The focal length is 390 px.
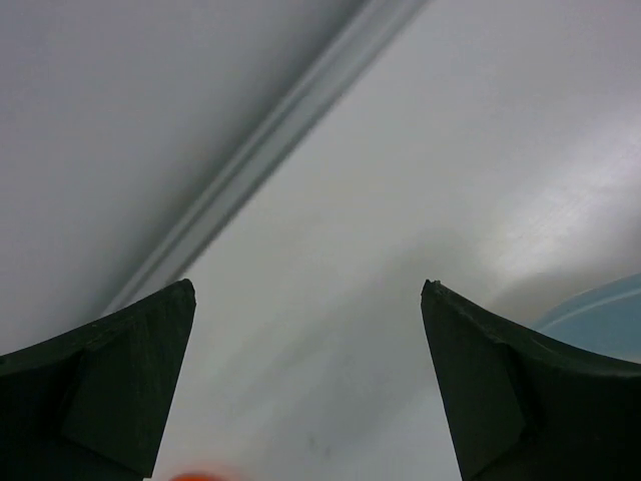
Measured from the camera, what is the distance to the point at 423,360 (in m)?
0.33

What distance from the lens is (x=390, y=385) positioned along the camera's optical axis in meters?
0.34

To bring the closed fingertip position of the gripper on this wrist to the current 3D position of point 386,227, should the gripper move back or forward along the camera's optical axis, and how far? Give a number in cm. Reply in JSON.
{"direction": "forward", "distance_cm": 19.5}

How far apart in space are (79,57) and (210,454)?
0.37 metres

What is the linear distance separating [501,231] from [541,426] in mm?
267

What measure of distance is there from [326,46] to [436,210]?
193 millimetres

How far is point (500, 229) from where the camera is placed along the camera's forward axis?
12.29 inches

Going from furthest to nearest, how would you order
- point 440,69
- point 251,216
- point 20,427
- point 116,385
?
point 251,216, point 440,69, point 116,385, point 20,427

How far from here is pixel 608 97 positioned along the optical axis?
0.956 ft

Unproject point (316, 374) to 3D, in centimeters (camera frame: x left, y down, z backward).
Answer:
(0.7, 12.2, -36.0)

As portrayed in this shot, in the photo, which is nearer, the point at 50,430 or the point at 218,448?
the point at 50,430

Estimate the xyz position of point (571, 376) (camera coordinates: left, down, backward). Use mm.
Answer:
(-38, 21, -60)

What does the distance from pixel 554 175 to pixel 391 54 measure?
17.3 cm

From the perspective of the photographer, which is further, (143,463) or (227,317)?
(227,317)

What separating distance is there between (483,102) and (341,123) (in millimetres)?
123

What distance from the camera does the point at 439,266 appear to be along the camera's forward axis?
0.33 metres

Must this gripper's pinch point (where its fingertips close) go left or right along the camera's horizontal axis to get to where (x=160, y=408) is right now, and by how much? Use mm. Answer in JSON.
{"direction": "left", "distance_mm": 43}

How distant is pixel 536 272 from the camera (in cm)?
30.2

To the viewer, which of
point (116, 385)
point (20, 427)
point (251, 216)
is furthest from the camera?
point (251, 216)

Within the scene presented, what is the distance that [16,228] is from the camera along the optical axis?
32.8 cm

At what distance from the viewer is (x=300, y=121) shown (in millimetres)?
379

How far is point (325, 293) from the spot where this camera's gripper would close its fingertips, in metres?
0.21

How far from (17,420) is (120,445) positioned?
37mm

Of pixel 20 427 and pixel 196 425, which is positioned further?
pixel 196 425

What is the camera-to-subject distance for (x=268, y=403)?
375mm

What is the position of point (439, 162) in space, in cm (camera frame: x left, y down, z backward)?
(-9.7, -6.6, -33.1)

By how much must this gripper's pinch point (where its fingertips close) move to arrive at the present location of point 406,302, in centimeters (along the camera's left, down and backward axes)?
(-7.7, 3.4, -18.6)
